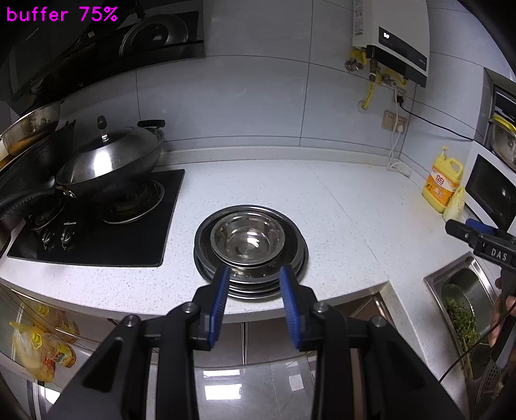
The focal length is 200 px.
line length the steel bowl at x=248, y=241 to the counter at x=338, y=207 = 27.7 cm
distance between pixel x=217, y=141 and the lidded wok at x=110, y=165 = 41.5 cm
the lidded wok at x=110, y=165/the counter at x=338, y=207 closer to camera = The lidded wok
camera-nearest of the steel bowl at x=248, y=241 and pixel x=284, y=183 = The steel bowl at x=248, y=241
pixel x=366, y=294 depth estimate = 32.7 cm
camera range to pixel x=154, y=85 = 47.9 cm
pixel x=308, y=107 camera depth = 61.6 cm
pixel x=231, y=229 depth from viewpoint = 36.8 cm
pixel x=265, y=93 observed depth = 56.8 cm
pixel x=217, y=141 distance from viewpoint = 65.4 cm
